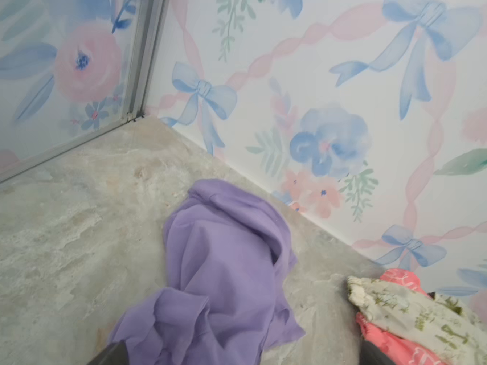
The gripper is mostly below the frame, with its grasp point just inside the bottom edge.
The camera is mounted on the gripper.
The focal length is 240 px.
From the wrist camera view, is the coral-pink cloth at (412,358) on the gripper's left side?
No
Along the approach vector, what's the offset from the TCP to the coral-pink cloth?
152 mm
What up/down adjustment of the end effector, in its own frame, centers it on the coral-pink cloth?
226 mm down
